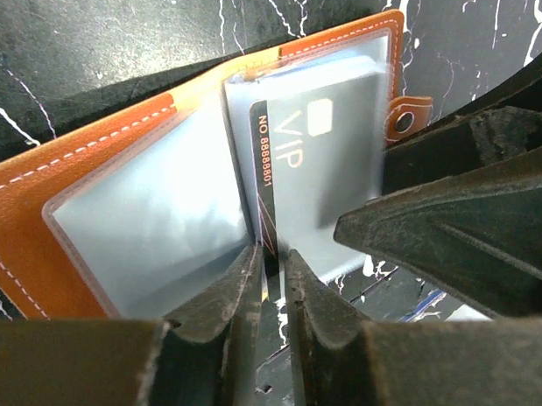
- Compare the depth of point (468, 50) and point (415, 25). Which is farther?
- I think point (468, 50).
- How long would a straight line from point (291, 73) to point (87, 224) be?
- About 7.7 cm, straight-line.
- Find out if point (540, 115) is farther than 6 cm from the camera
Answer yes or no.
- yes
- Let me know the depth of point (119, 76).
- Point (119, 76) sits about 10.4 cm away.
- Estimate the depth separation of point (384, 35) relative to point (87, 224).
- 4.2 cm more distance.
